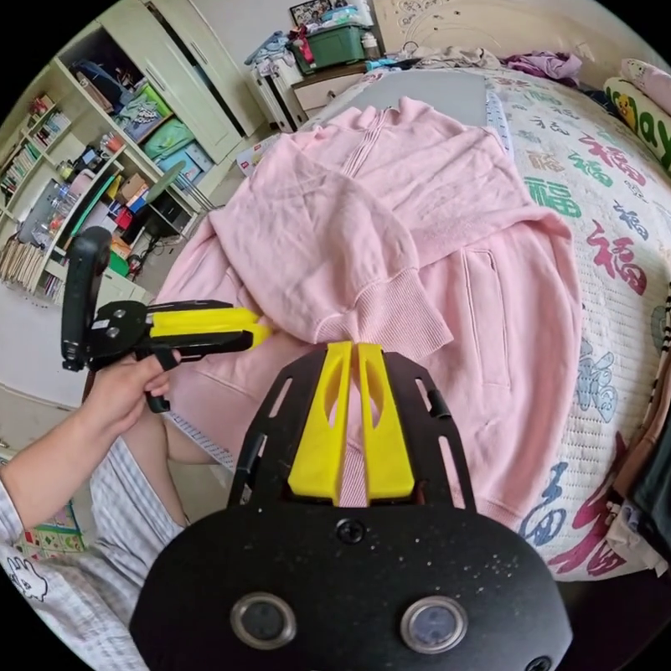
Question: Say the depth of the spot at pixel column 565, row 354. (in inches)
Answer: about 7in

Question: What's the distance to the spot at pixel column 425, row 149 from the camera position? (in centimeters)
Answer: about 35cm

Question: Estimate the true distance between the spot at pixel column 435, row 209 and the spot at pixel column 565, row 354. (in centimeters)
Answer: about 25cm

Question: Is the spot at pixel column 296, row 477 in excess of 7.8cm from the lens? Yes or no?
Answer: no

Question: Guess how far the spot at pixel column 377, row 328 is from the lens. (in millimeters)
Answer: about 235mm

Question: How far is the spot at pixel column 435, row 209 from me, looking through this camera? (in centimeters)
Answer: about 29cm

